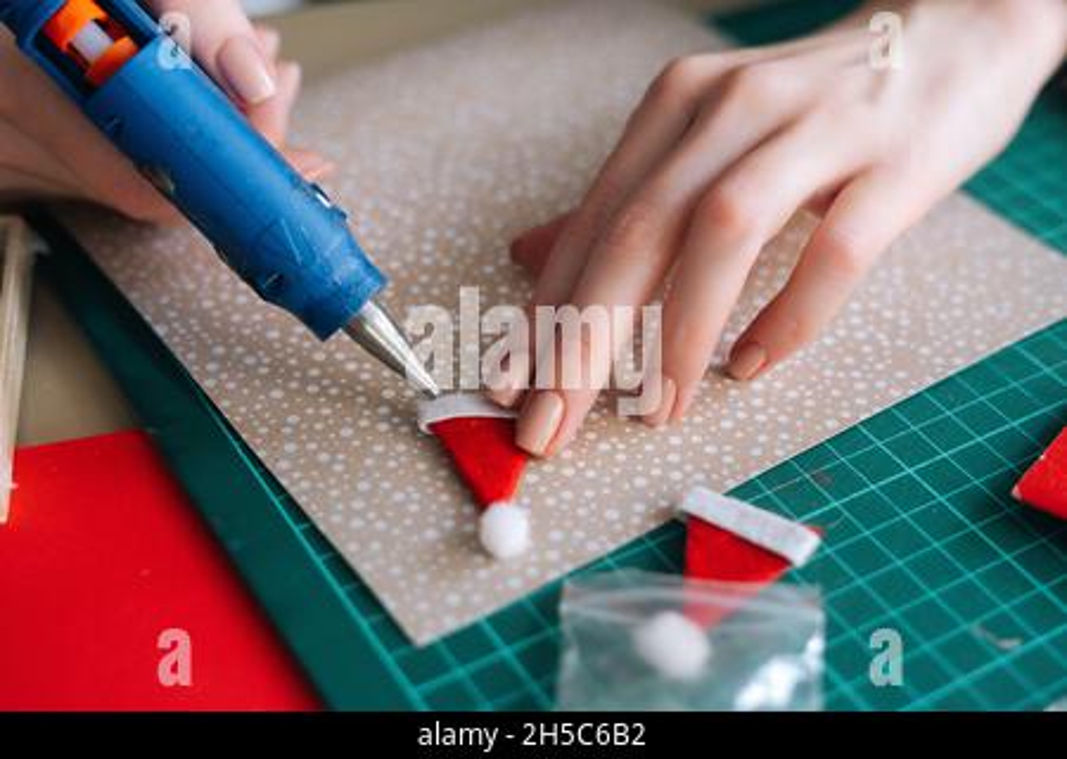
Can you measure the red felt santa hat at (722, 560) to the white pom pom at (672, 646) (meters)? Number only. 0.027
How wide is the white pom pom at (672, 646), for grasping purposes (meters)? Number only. 0.013
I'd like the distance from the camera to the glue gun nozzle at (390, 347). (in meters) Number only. 0.377
